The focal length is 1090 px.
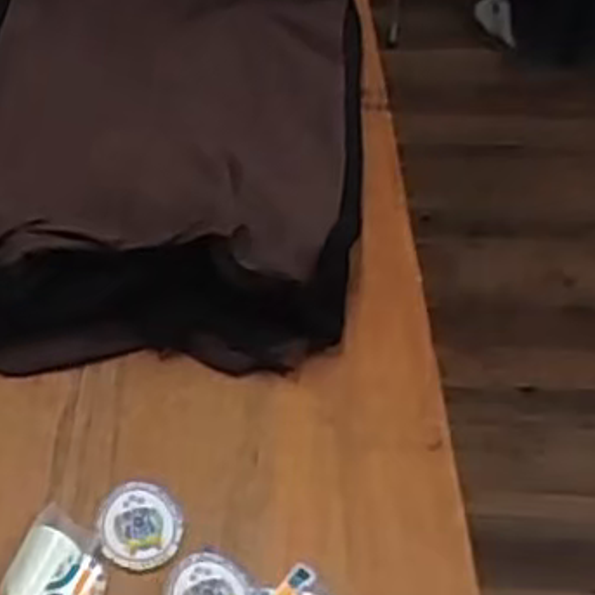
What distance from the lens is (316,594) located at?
789 mm

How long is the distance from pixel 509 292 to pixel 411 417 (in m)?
1.169

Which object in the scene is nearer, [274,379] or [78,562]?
[78,562]

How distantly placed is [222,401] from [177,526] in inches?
4.44

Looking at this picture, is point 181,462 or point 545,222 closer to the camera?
point 181,462

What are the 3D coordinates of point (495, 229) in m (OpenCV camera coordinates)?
(0.359, -0.130, 2.093)

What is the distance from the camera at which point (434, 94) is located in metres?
2.367

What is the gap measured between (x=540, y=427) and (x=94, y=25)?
1.081 m

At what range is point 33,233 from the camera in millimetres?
792

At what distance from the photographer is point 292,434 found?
0.862 meters

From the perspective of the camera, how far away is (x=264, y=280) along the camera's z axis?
0.826 meters

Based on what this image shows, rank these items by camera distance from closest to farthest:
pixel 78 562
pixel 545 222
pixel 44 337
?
pixel 78 562
pixel 44 337
pixel 545 222

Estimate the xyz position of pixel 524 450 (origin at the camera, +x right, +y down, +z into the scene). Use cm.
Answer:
(34.2, 22.8, 179.8)

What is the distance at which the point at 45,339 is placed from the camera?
871mm

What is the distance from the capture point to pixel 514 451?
1789mm

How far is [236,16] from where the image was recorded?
1.082 m

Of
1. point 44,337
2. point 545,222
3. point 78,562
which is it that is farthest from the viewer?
point 545,222

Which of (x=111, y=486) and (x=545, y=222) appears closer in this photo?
(x=111, y=486)

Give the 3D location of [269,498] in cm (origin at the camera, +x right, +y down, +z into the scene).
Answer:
(-2.3, 14.4, 82.5)

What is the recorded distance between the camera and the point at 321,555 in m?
0.810

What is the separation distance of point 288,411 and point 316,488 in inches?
2.62

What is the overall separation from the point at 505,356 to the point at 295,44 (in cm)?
95.9

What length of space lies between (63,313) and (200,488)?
0.174m
